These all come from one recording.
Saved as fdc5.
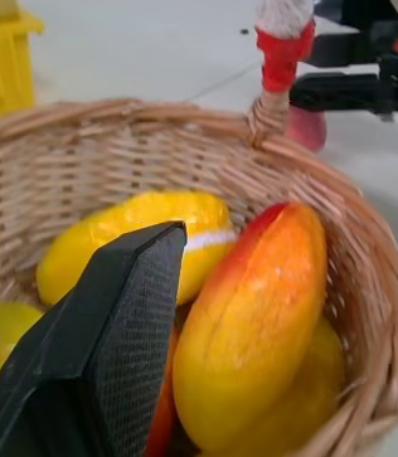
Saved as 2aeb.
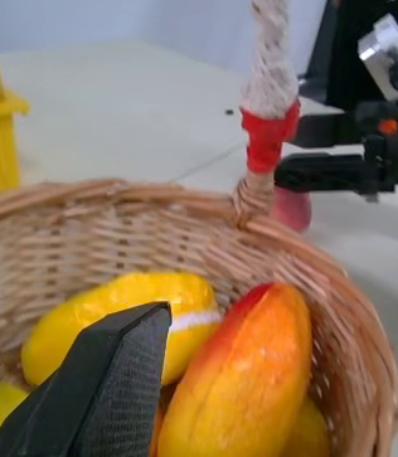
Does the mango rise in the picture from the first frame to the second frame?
no

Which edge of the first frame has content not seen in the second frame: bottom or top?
bottom

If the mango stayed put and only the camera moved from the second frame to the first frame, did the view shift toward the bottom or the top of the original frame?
the bottom

